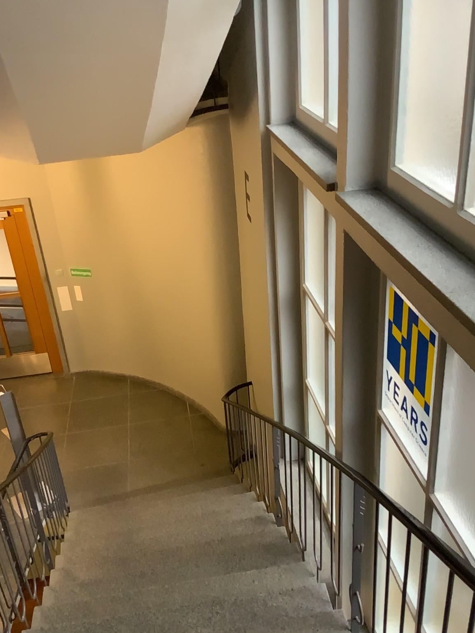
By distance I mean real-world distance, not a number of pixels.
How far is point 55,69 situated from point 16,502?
7.83 ft

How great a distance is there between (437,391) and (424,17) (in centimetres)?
142

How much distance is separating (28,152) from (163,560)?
2.90 m

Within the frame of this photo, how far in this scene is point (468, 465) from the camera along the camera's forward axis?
223cm

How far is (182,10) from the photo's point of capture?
9.83 feet

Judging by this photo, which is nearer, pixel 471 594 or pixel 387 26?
pixel 471 594

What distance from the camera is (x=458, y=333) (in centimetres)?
188

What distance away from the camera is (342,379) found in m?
3.40

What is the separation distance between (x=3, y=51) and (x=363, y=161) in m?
1.71

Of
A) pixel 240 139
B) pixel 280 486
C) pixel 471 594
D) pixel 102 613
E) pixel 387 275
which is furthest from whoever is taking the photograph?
pixel 240 139

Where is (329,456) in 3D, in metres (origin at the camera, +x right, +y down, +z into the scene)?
(0.51, 0.77, 3.57)

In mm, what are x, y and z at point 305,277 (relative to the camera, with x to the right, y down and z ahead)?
(448, -253, 4321)

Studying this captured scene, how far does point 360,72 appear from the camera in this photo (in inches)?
106

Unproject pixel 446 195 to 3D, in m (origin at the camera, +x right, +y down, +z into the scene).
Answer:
(0.76, -0.44, 2.37)

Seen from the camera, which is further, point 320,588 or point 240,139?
point 240,139

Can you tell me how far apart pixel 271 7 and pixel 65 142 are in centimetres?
161

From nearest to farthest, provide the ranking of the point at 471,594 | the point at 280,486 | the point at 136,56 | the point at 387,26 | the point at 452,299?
the point at 471,594 < the point at 452,299 < the point at 387,26 < the point at 136,56 < the point at 280,486

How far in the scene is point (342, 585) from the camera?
318cm

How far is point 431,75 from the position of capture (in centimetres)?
247

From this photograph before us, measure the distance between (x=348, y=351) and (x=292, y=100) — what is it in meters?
1.89

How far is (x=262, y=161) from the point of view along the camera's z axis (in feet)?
16.0

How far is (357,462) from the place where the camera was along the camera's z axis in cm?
356

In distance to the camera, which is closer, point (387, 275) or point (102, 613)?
point (387, 275)
